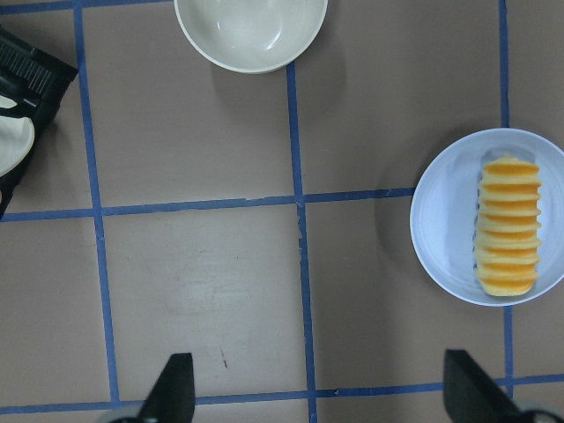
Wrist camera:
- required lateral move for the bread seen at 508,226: right
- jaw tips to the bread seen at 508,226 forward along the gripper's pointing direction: 11.1 in
